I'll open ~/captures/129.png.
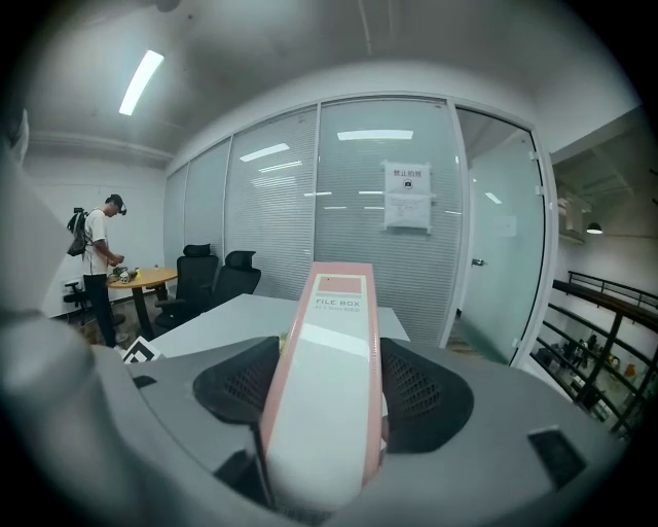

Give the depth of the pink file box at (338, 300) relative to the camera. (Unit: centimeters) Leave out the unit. 10.3
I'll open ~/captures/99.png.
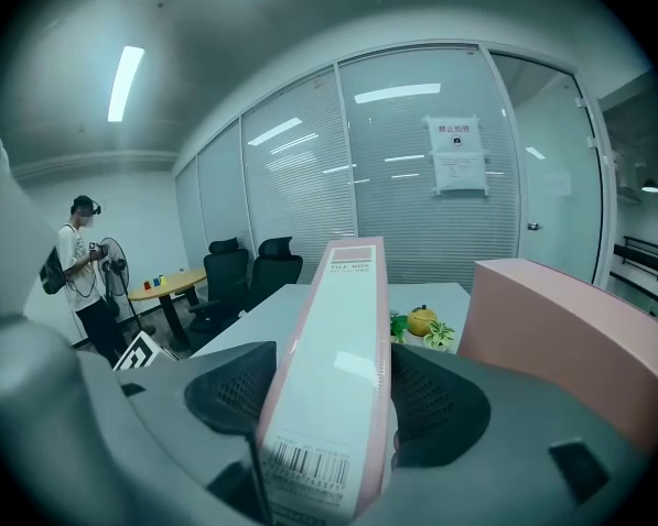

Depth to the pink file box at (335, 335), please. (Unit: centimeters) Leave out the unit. 8.8
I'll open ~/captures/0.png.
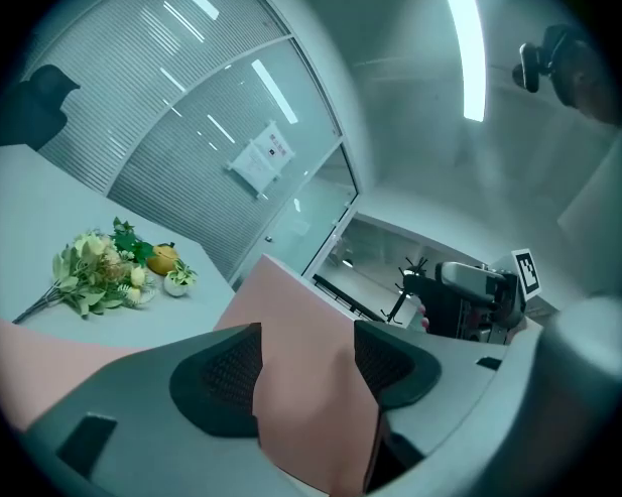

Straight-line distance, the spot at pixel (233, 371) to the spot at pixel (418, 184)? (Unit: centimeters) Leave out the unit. 280.5
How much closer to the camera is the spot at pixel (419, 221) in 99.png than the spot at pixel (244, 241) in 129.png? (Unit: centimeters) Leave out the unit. 48.7
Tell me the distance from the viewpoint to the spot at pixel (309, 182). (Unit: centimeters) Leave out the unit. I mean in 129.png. 116.7
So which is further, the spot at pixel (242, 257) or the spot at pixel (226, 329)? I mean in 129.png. spot at pixel (242, 257)
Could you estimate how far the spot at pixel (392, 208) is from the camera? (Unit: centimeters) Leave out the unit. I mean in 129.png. 100.0
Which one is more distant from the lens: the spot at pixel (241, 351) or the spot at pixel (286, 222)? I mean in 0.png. spot at pixel (286, 222)
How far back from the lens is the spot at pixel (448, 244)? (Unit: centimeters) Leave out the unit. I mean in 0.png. 152.8
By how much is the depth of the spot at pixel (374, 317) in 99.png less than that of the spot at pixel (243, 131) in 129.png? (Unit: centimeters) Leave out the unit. 123.4
